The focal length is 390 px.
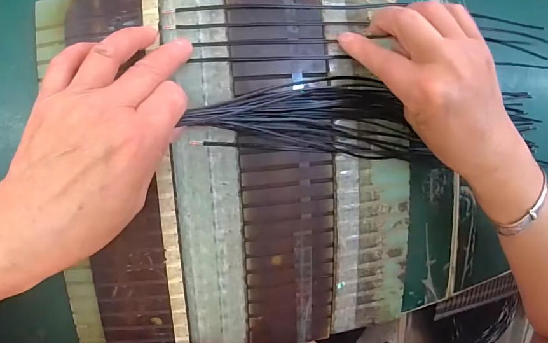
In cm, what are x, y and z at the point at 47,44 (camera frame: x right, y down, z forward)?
(-14.7, -8.6, 21.8)

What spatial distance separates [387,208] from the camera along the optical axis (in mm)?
290

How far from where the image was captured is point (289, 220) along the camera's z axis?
0.272 m

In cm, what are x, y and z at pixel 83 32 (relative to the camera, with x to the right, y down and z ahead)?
(-12.0, -9.1, 21.9)

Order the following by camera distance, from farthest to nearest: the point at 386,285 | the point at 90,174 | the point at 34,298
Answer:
1. the point at 386,285
2. the point at 34,298
3. the point at 90,174

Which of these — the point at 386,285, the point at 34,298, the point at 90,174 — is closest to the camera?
the point at 90,174

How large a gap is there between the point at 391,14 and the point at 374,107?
2.94 inches

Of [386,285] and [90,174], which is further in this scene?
[386,285]

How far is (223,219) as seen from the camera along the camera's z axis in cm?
26.2

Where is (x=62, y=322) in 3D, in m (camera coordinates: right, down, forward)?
(-0.154, 0.116, 0.247)

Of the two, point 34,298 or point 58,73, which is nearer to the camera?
point 58,73

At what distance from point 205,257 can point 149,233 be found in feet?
0.141

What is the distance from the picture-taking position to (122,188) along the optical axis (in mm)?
176

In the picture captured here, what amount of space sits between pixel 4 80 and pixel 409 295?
14.23 inches

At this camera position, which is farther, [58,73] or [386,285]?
[386,285]

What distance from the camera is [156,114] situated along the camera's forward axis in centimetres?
18.7

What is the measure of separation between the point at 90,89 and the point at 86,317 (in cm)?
17.2

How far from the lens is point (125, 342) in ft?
0.837

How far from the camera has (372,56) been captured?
0.238 meters

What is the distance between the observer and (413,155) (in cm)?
29.0

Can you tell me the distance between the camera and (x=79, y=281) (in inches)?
9.58

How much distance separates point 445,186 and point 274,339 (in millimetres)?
184

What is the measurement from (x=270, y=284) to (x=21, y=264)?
0.565ft
